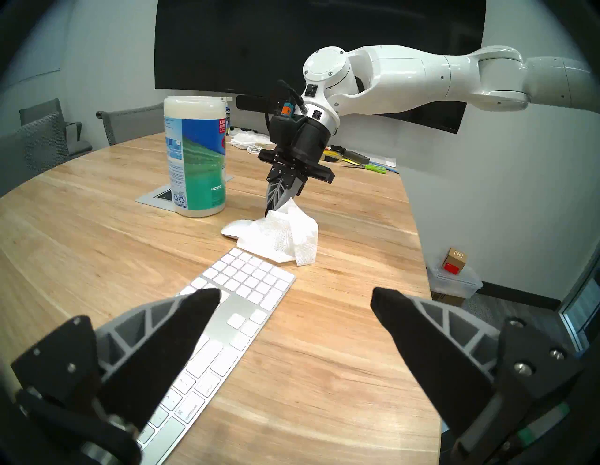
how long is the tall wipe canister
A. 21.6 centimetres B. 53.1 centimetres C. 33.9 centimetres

A

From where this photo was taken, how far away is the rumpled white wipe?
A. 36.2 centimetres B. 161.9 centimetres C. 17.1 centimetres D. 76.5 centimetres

A

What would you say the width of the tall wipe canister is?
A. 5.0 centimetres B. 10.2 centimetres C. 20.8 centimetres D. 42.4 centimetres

B

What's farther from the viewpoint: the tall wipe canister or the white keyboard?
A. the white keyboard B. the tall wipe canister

B

